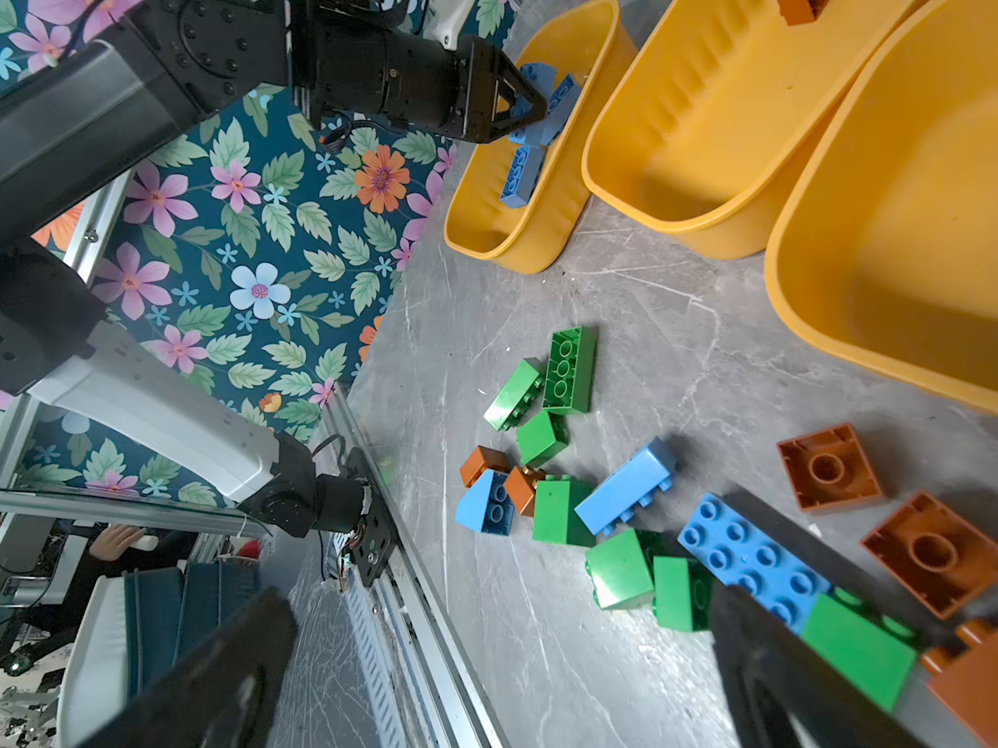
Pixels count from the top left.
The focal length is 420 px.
Operator: The blue brick at column 648, row 473 on the left side of the tool?
A. No
B. Yes
Robot: A. No
Operator: Please report the left/right offset of the green lego at column 863, row 644 from the gripper.
A. 14 cm left
B. 14 cm right
Robot: B. 14 cm right
Operator: Would the hand remain short of the blue brick at column 648, row 473 following a 20 cm forward move along its axis?
A. Yes
B. No
Robot: B. No
Operator: Which way to the green slab at column 560, row 528 from the tool tip, left or right?
A. right
B. left
Robot: A. right
Operator: what's the forward distance to the green slab at column 560, row 528 from the fingertips along the gripper's axis
A. 51 cm
B. 27 cm
C. 15 cm
D. 97 cm
Robot: C. 15 cm
Operator: What's the along-axis gap between the gripper tips and the green lego at column 863, row 644?
A. 8 cm
B. 4 cm
Robot: B. 4 cm
